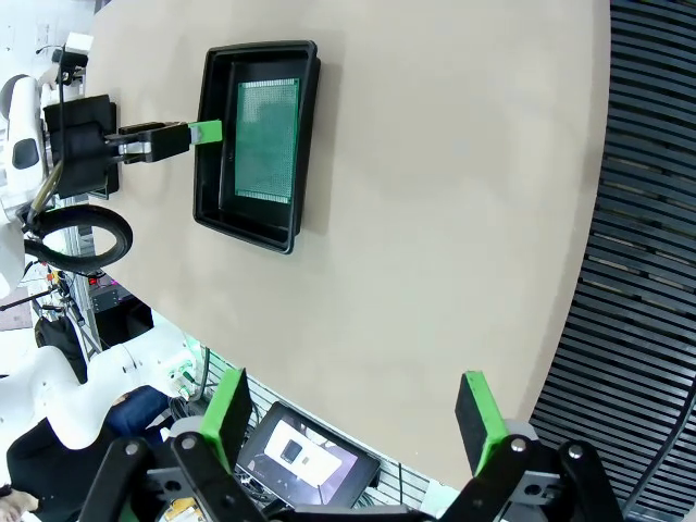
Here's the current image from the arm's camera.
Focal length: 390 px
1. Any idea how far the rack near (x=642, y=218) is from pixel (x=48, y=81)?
207.8 centimetres.
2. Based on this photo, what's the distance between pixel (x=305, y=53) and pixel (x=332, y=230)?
16.0 centimetres.
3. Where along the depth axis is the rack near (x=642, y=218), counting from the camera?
18.3 centimetres.
